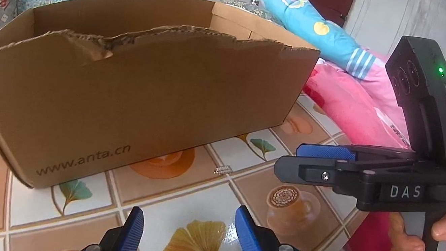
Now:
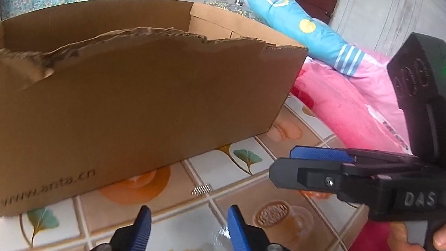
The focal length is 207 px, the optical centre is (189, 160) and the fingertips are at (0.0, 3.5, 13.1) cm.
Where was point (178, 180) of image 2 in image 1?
[202, 161]
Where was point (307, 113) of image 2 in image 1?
[317, 111]
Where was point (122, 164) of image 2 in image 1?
[154, 143]
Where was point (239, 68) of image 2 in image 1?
[260, 66]
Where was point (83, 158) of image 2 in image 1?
[121, 135]
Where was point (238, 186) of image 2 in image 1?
[254, 169]
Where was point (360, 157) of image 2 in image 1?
[360, 153]
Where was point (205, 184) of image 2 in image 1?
[225, 165]
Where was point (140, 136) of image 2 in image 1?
[174, 118]
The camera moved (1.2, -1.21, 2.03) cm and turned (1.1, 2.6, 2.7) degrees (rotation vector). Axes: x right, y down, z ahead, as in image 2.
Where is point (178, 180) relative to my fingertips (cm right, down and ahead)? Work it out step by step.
Same point in image 1: (202, 161)
Lens distortion: small
With the camera's turn undone = (202, 161) rotated by (-1.1, -2.6, -2.7) degrees = (193, 165)
Disparity in x = 193 - 178 = 15 px
Pixels from centre = 193 - 189 = 4 px
Depth = (focal length × move right - pixels from centre × move ahead) / disparity = (207 × 1.2 - 4 × 2.03) / 15 = (248.4 - 8.12) / 15 = 240.28 / 15 = 16.0 cm
Right of the camera = (x - centre x) × depth / focal length = (178 - 189) × 16.0 / 207 = -0.9 cm
Down from the camera = (y - centre y) × depth / focal length = (180 - 160) × 16.0 / 207 = 1.5 cm
From the fingertips = (right, down, depth) - fingertips = (-0.9, 1.5, 16.0) - (0.0, 3.5, 13.1) = (-0.9, -2.0, 2.9) cm
Between the fingers? no
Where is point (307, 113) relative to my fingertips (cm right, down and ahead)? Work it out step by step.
Same point in image 1: (317, 111)
Lens distortion: too large to triangulate
Depth ≈ 28.0 cm
Right of the camera ≈ 18.4 cm
Down from the camera ≈ -7.3 cm
From the fingertips = (right, down, depth) - fingertips = (18.4, -7.3, 28.0) - (0.0, 3.5, 13.1) = (18.4, -10.8, 14.9) cm
Between the fingers? no
